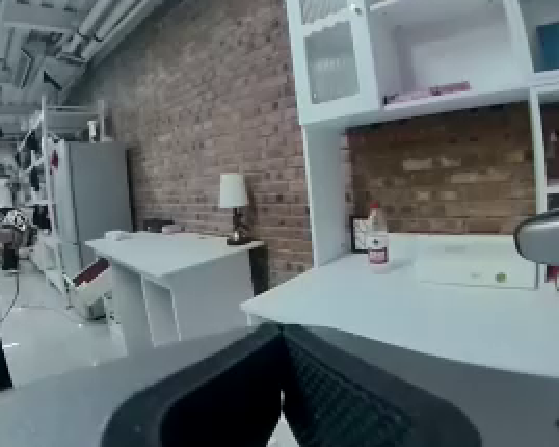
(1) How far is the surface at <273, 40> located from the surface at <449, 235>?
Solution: The segment joining the surface at <273, 40> and the surface at <449, 235> has a length of 1.24 m.
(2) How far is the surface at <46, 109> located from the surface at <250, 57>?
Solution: The segment joining the surface at <46, 109> and the surface at <250, 57> has a length of 2.26 m.
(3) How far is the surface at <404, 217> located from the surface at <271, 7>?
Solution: The segment joining the surface at <404, 217> and the surface at <271, 7> has a length of 1.25 m.
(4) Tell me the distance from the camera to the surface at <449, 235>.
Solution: From where the picture was taken, the surface at <449, 235> is about 1.07 m away.
